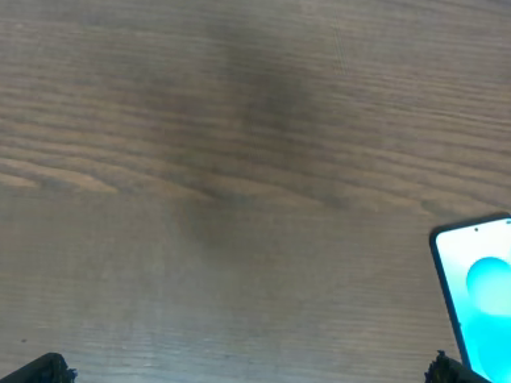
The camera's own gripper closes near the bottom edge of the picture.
Input: Left of the end effector or right of it, where's the phone?
Output: right
